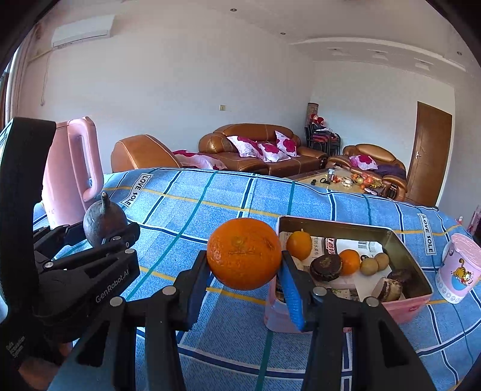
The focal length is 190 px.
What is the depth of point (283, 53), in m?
2.712
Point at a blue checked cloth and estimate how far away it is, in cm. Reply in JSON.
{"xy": [229, 348], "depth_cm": 12.7}
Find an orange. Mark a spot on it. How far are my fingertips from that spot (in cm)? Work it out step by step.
Where the fingertips would meet: pixel (244, 257), depth ≈ 12.9 cm
Orange: pixel (244, 254), depth ≈ 9.6 cm
Ahead = object depth - fingertip depth = 9.6 - 12.9 = -3.3 cm
Right of the fingertips ≈ 0.0 cm
Down from the fingertips ≈ -1.1 cm
Total distance = √(ahead² + right² + down²) = √((-3.3)² + 0.0² + (-1.1)²) = 3.5 cm
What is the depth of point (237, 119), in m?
2.724
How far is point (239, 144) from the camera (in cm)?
222.3
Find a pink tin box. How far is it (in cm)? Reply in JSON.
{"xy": [398, 251], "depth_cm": 20.1}
